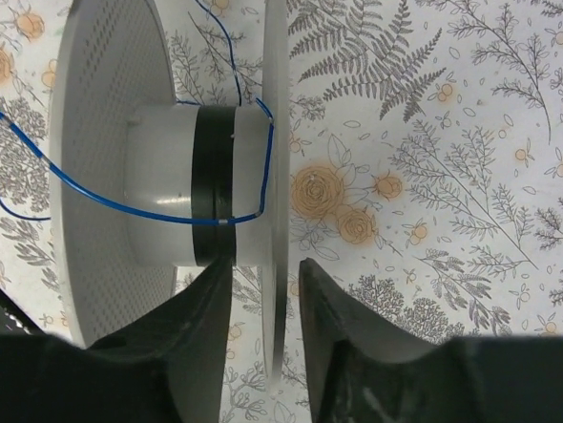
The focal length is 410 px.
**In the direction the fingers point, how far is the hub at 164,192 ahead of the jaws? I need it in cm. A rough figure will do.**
3 cm

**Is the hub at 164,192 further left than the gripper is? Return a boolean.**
true

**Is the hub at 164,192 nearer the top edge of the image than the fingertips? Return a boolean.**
true

